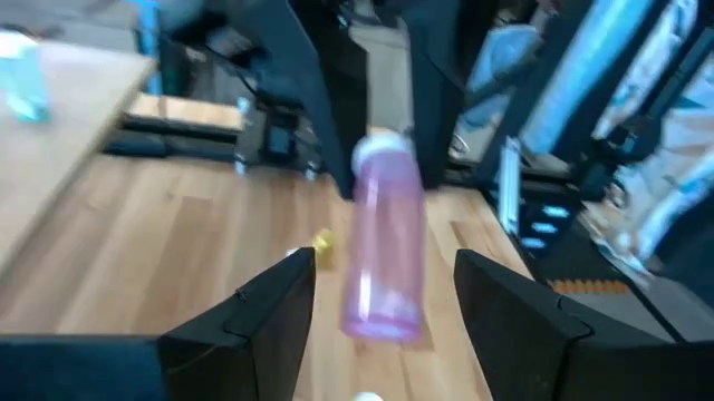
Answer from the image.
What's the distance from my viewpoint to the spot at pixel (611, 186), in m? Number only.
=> 0.699
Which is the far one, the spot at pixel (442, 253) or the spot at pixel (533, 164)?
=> spot at pixel (533, 164)
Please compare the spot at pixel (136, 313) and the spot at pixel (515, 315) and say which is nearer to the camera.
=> spot at pixel (515, 315)
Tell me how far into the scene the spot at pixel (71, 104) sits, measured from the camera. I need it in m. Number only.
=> 0.319
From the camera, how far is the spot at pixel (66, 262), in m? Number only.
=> 0.363
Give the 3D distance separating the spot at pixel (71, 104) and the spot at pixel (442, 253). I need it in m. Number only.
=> 0.444
